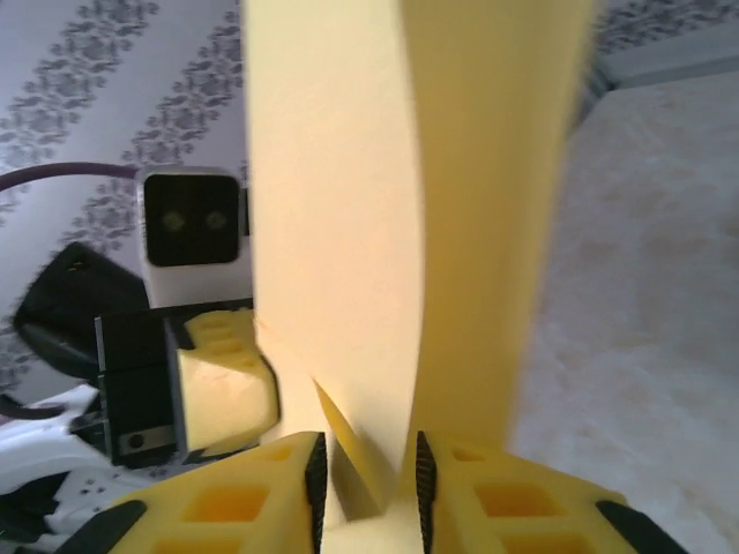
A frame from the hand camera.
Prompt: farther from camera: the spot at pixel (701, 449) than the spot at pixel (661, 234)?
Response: No

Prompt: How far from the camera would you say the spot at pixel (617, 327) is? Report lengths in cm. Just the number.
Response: 45.3

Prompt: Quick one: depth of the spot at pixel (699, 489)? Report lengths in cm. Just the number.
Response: 32.0

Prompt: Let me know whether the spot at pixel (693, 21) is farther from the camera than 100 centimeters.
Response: No

